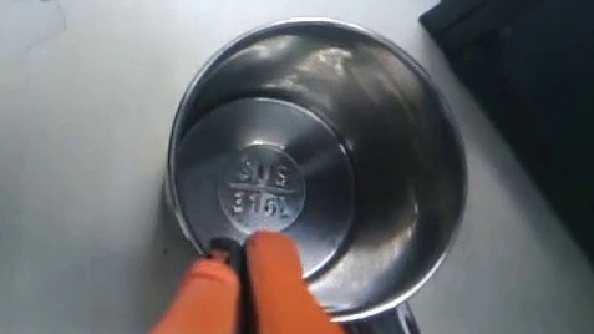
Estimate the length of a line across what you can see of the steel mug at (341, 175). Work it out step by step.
Physical span ~ 8.2 cm
Endpoints: (191, 82), (451, 244)
Apparent span = sqrt((451 - 191)**2 + (244 - 82)**2) = 306 px
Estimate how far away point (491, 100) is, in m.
0.256
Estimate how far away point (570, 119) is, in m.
0.243
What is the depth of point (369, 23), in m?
0.266
